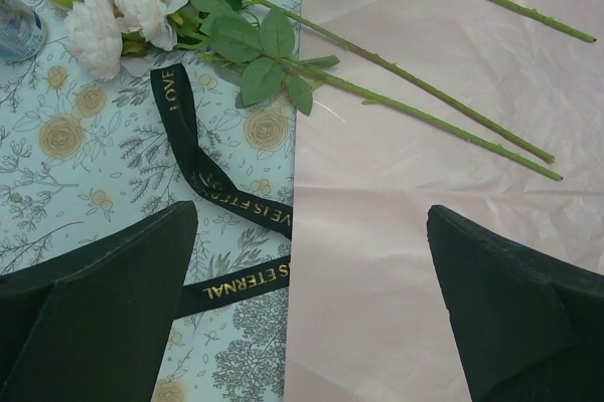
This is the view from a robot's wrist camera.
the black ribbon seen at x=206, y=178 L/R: left
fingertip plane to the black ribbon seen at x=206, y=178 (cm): 12
